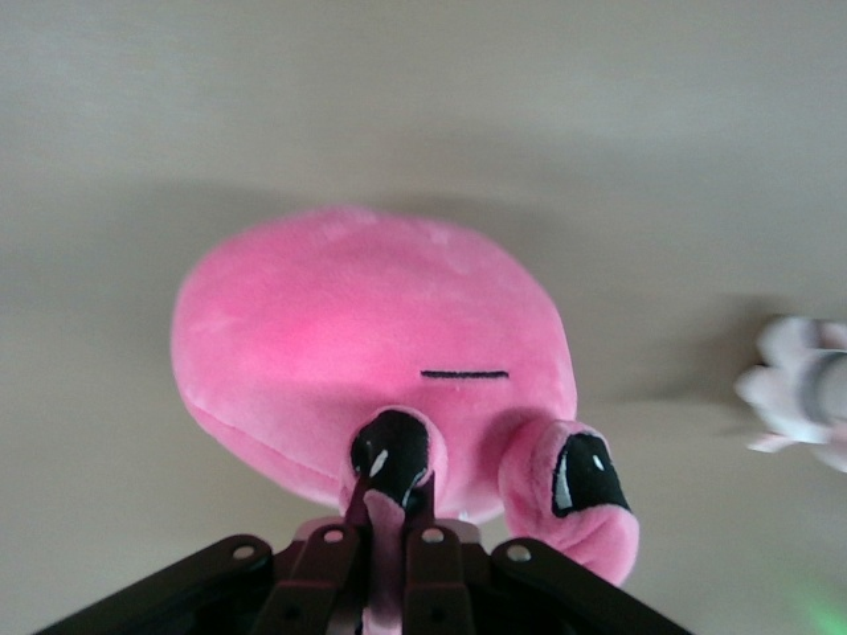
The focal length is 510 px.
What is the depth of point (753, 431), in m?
0.55
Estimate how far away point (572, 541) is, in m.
0.16
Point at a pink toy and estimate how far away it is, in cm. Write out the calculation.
Location: (336, 323)
Endpoints: (175, 316), (575, 413)
Size in the image = sqrt((575 - 175)^2 + (413 - 316)^2) = 412 px
True size ≈ 17.6 cm
Distance = focal length * true size / size in the image = 510 * 17.6 / 412 = 21.8 cm
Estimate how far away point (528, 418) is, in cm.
20.5
